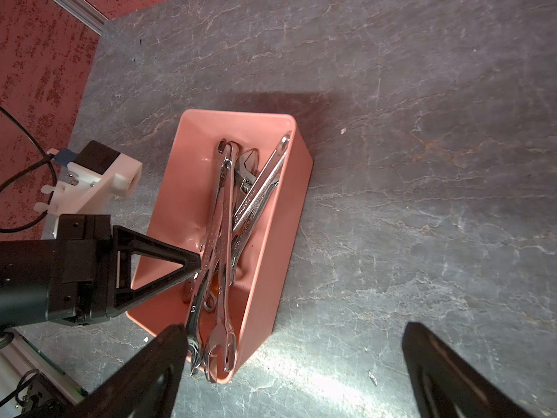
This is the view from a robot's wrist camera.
<question>How far ahead, along the approach direction, is the salmon-pink storage box at x=180, y=215 from the gripper fingers?
A. 165.5cm B. 41.1cm C. 20.5cm D. 82.4cm</question>
<answer>C</answer>
<question>Looking at the gripper, is the salmon-pink storage box at x=180, y=215 off to its left or its right?
A. left B. right</question>
<answer>A</answer>
